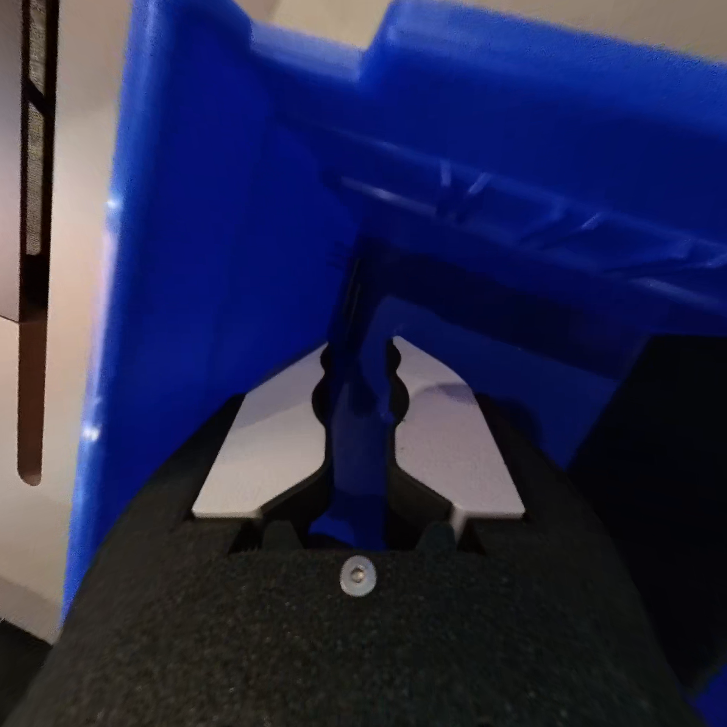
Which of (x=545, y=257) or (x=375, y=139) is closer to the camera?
(x=375, y=139)

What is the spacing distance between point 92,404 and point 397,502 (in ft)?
0.225

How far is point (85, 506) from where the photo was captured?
0.065 m

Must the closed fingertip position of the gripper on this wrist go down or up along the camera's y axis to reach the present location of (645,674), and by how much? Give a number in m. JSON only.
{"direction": "down", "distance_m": 0.053}

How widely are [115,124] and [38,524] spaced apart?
278 millimetres

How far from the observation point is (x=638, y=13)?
0.108m

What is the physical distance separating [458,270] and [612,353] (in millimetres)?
74

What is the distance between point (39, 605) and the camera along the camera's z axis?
248 mm

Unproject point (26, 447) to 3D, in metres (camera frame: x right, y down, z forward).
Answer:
(-0.235, 0.059, 0.212)

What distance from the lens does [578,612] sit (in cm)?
4.8

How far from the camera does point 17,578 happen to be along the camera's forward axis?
24.6 centimetres

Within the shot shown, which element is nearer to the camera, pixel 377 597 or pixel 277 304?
pixel 377 597

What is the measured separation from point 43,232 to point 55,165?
0.124ft

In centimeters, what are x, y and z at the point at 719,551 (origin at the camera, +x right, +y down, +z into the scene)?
(8.9, 4.7, 7.6)

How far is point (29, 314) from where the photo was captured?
0.616 ft

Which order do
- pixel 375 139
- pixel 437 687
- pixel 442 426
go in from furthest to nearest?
1. pixel 442 426
2. pixel 375 139
3. pixel 437 687

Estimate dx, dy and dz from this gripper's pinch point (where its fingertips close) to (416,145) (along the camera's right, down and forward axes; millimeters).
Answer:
(11, -31, -86)

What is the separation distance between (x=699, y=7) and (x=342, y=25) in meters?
0.126

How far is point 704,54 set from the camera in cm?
10.7

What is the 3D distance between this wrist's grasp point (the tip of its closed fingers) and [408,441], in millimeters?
73

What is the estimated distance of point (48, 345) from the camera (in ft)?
0.620

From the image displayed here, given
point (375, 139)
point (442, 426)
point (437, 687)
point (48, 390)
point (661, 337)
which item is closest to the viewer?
point (437, 687)

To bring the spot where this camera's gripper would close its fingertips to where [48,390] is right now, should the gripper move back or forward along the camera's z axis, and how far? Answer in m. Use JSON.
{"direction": "forward", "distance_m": 0.054}

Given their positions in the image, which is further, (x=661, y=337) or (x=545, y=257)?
(x=661, y=337)

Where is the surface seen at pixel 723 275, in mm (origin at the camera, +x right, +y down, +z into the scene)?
(72, -18, 61)

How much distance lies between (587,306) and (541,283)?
0.024 meters

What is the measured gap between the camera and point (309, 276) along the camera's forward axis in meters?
0.110
